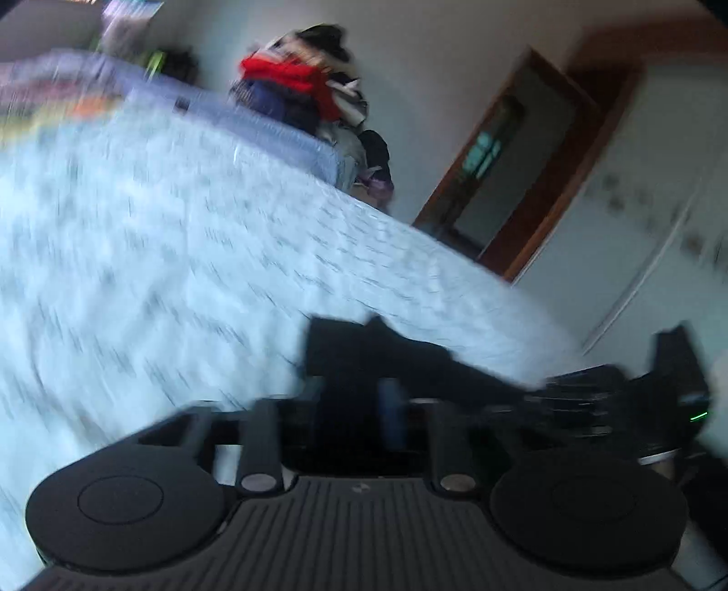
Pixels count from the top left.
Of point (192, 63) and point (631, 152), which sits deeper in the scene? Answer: point (192, 63)
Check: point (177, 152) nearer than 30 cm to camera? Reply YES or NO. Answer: NO
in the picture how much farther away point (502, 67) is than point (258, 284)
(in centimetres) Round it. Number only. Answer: 174
